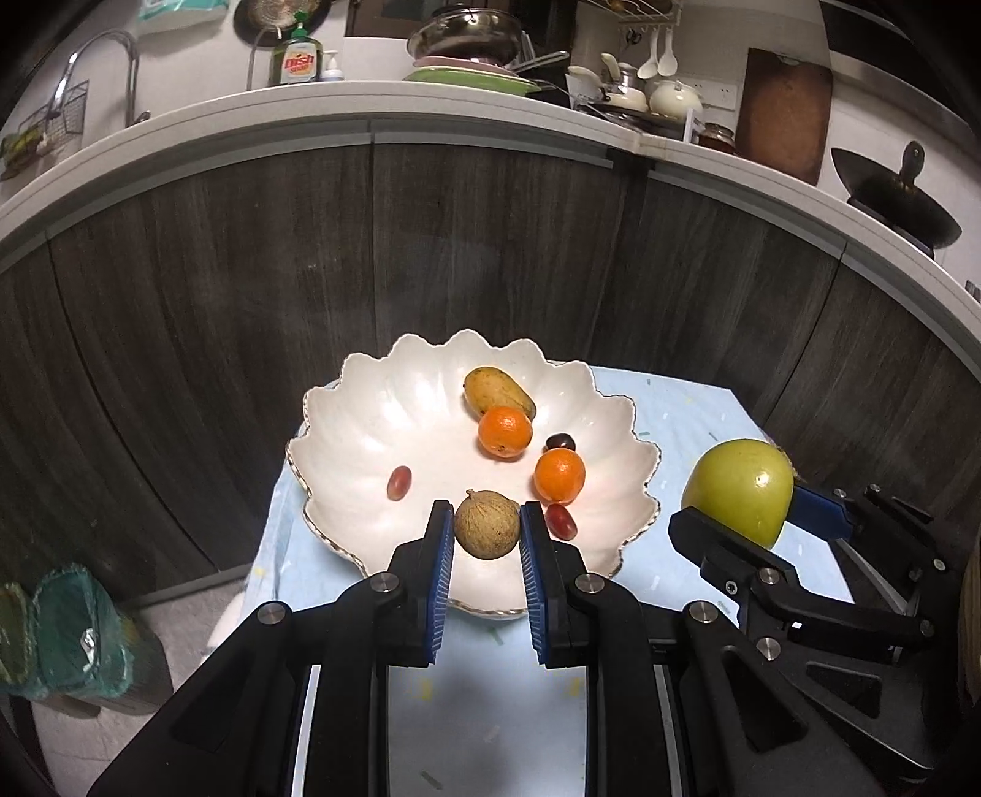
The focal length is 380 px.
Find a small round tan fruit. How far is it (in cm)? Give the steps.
Location: (485, 524)
Edges: (485, 559), (488, 491)
Size in the image = √((488 - 485)² + (559 - 491)²) = 68 px
Actual size ≈ 2.1 cm
Depth = focal length × actual size / size in the image = 380 × 2.1 / 68 = 11.7 cm
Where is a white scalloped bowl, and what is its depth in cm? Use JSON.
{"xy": [393, 411], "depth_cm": 35.0}
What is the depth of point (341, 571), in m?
0.243
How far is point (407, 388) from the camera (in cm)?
36.1
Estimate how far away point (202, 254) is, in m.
0.287
